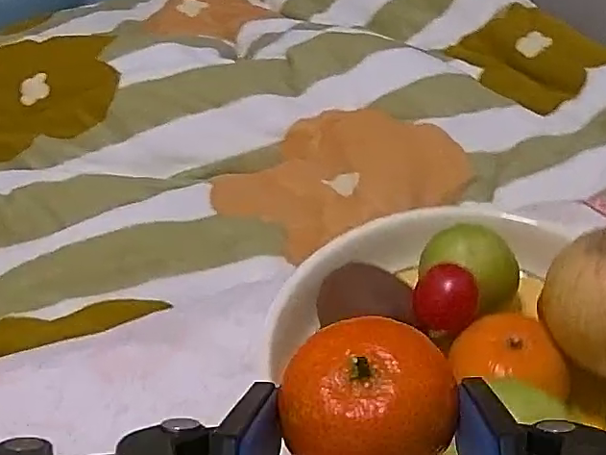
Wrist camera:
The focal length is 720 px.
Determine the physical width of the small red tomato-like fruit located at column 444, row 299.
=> 0.031 meters
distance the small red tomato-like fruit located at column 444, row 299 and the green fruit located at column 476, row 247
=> 0.042 meters
